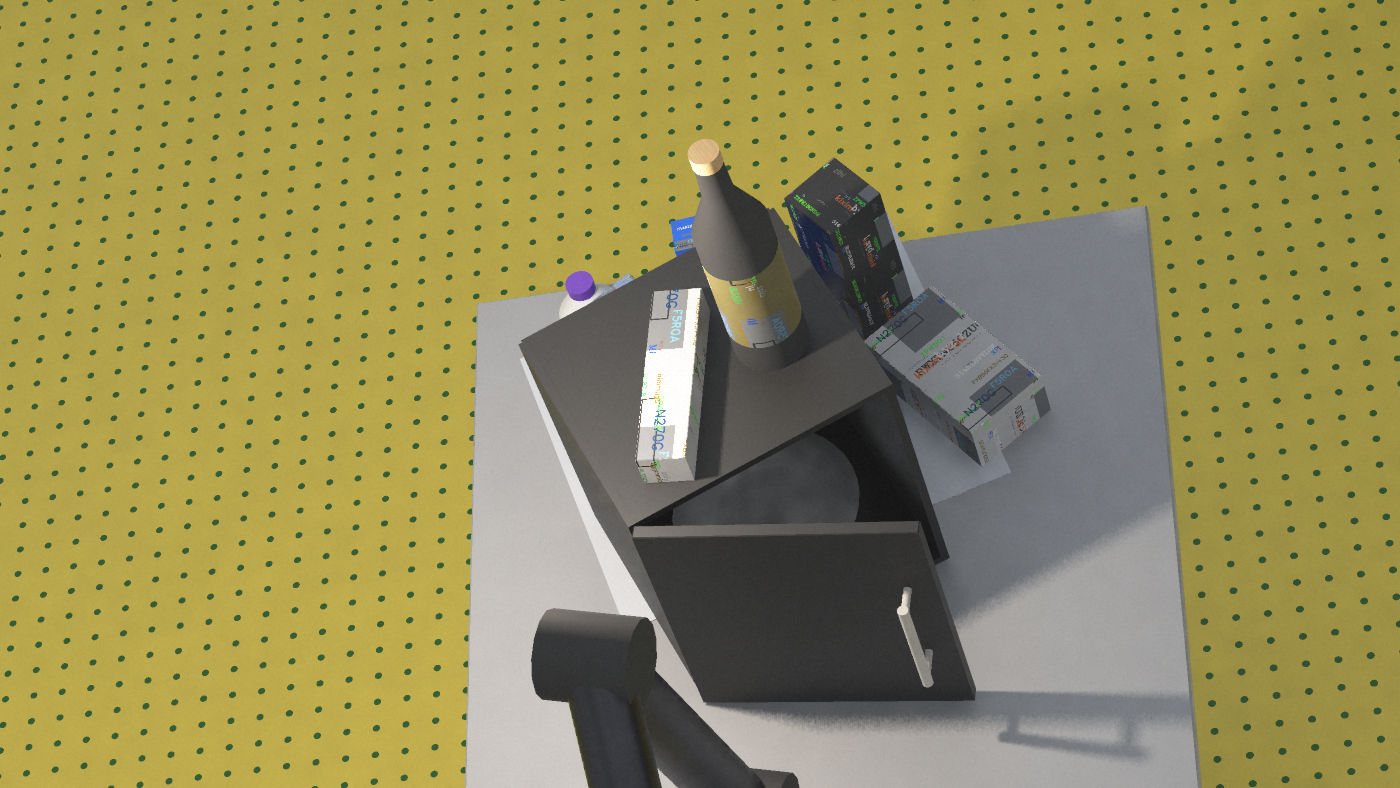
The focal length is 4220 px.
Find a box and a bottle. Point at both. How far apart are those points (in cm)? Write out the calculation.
Box: at (850, 245), depth ≈ 436.7 cm
Bottle: at (745, 267), depth ≈ 397.4 cm
Difference across the image ≈ 11.8 cm
Depth difference = 436.7 − 397.4 = 39.3 cm
Straight-line distance = √(difference across the image² + depth difference²) = √(11.8² + 39.3²) = 41.0 cm
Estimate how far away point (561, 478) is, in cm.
448.5
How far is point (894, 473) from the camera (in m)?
4.315
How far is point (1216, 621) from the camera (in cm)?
494.8
